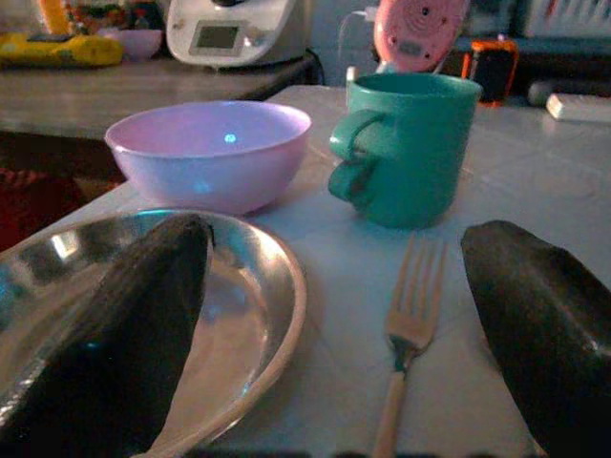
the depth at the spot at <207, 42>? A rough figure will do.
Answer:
Approximately 80 cm
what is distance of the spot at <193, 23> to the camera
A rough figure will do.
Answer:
Approximately 82 cm
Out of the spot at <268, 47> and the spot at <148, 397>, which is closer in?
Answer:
The spot at <148, 397>
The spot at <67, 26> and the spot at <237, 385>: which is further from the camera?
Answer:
The spot at <67, 26>
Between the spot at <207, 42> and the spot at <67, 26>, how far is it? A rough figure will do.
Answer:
Approximately 49 cm
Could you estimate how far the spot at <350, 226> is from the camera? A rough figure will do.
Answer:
Approximately 26 cm
